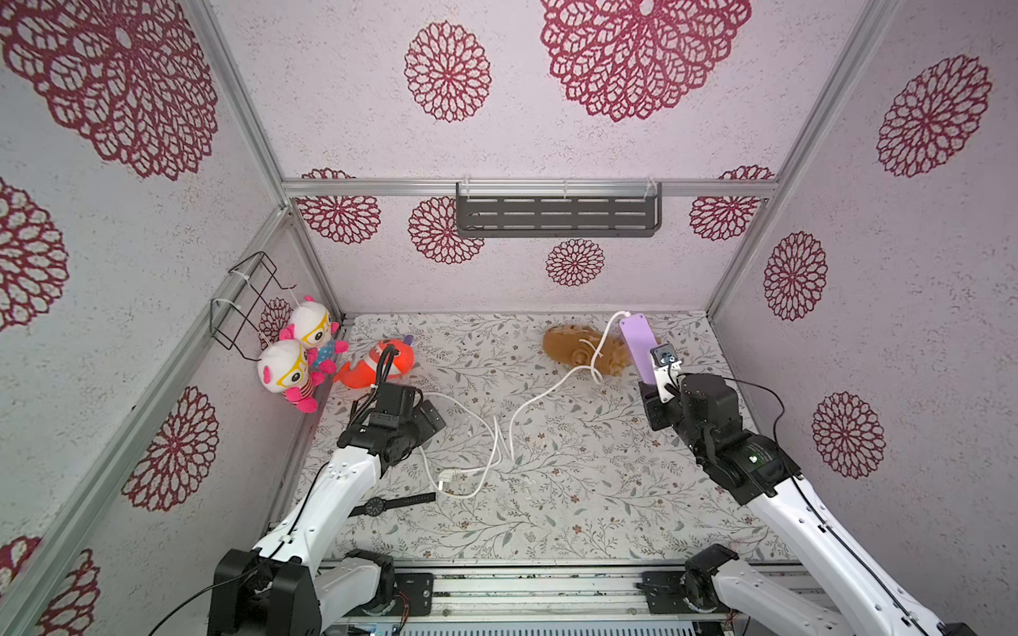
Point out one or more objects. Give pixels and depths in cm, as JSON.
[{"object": "black wrist watch", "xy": [376, 505], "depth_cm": 86.1}]
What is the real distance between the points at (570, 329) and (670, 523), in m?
0.52
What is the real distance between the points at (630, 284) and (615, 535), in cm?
72.4
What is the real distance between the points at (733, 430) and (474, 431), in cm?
59.9
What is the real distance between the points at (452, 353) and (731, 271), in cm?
84.3
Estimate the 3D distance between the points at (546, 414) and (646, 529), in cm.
34.3
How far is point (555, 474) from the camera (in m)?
0.91
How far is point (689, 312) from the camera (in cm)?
126.7
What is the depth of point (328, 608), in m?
0.51
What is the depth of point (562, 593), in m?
0.77
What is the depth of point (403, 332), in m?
1.21
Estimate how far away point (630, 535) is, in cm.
83.1
